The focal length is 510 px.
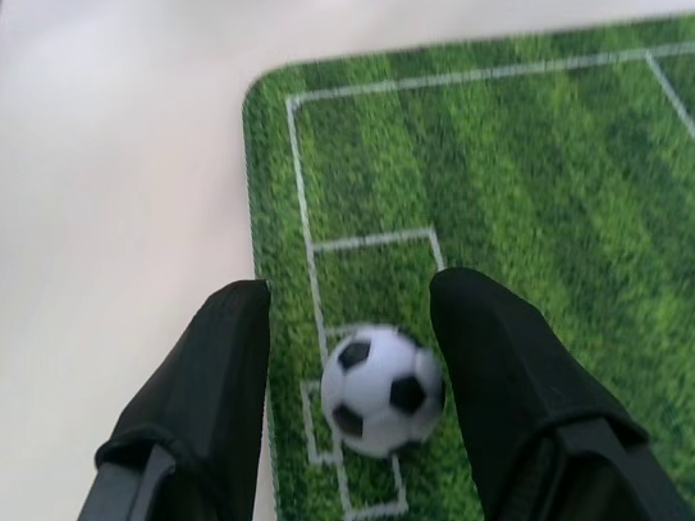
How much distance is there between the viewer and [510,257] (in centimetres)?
12.2

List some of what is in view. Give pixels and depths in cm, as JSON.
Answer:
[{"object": "soccer ball", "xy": [380, 388], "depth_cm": 8.9}]

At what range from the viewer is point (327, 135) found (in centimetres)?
13.5

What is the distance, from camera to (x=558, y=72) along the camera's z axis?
146mm

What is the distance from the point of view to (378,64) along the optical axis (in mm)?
146

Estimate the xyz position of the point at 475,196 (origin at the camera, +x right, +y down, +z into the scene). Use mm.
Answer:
(32, -16, 129)

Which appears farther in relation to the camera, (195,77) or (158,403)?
(195,77)

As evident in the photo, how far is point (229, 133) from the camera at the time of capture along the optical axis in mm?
141

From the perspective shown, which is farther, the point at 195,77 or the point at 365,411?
the point at 195,77

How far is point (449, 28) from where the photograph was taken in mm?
161

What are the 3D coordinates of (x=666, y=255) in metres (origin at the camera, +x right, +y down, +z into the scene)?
(0.075, -0.001, 0.119)

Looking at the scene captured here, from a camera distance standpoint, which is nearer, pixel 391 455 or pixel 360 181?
pixel 391 455

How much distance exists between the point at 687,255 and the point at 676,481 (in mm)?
51

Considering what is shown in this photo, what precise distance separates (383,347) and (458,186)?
0.183 feet

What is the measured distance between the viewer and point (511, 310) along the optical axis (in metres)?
0.076

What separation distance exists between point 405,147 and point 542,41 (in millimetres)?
58

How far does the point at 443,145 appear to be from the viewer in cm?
13.5

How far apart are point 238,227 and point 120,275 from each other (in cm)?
3.2
